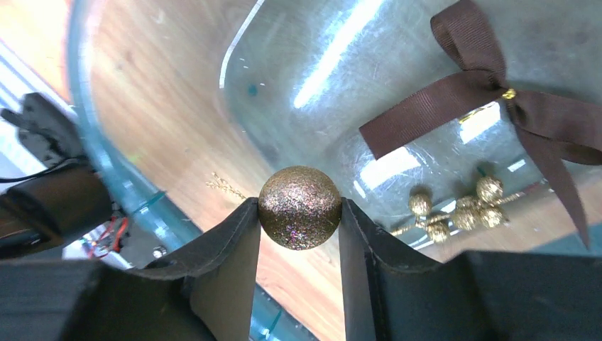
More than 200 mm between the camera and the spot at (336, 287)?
Yes.
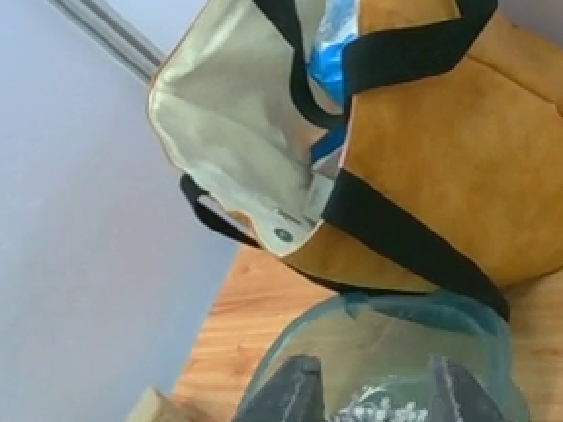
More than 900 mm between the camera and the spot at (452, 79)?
No.
